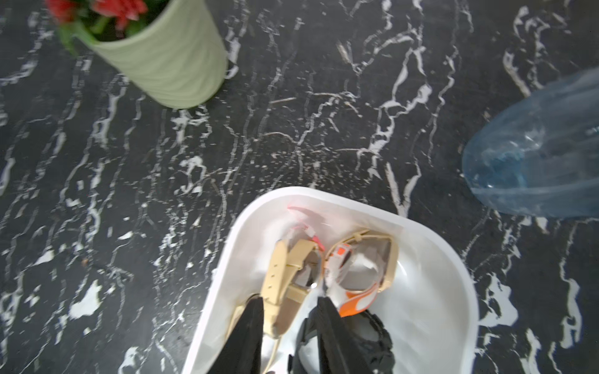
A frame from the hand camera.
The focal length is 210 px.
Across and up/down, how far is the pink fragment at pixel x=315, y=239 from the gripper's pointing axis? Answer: right 0.6 inches, down 1.3 inches
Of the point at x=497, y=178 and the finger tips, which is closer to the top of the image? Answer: the point at x=497, y=178
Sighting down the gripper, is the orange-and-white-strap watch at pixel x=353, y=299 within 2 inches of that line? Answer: no
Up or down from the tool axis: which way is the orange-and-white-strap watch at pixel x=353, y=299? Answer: down
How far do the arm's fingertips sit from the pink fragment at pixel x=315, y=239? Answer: 3.6 inches
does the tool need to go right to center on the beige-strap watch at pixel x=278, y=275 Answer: no
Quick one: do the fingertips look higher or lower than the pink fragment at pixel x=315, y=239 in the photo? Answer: lower
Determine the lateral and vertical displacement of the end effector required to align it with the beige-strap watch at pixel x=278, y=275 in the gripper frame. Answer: left 0.6 inches, down 1.1 inches
